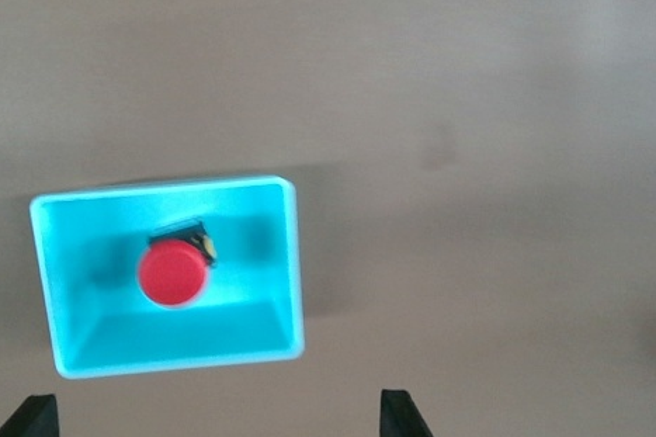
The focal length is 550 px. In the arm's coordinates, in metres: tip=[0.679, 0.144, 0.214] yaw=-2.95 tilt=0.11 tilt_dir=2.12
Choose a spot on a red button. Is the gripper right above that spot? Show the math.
Red button: at (173, 274)
Spot straight below the gripper: (229, 226)
Offset right in the picture ≈ -0.031 m
Offset up in the picture ≈ -0.006 m
Picture right, in the arm's axes = (cos(yaw), sin(yaw)) = (cos(-2.95), sin(-2.95)) = (-0.982, -0.190)
Picture up, in the arm's axes = (-sin(yaw), cos(yaw)) = (0.190, -0.982)
Move = offset right × picture right + offset up × picture up = -0.031 × (-0.982, -0.190) + (-0.006) × (0.190, -0.982) = (0.029, 0.012) m
Goal = tip + move = (0.679, 0.144) + (0.029, 0.012) = (0.708, 0.156) m
Distance to move = √(0.029² + 0.012²) = 0.031 m
Lined up (within 0.02 m)? 0.031 ≥ 0.02, so no
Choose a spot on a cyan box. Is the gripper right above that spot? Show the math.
Cyan box: at (56, 278)
Spot straight below the gripper: (229, 226)
Offset right in the picture ≈ -0.103 m
Offset up in the picture ≈ -0.014 m
Picture right, in the arm's axes = (cos(yaw), sin(yaw)) = (cos(-2.95), sin(-2.95)) = (-0.982, -0.190)
Picture up, in the arm's axes = (-sin(yaw), cos(yaw)) = (0.190, -0.982)
Move = offset right × picture right + offset up × picture up = -0.103 × (-0.982, -0.190) + (-0.014) × (0.190, -0.982) = (0.098, 0.033) m
Goal = tip + move = (0.679, 0.144) + (0.098, 0.033) = (0.777, 0.177) m
Distance to move = √(0.098² + 0.033²) = 0.103 m
Lined up (within 0.02 m)? 0.103 ≥ 0.02, so no
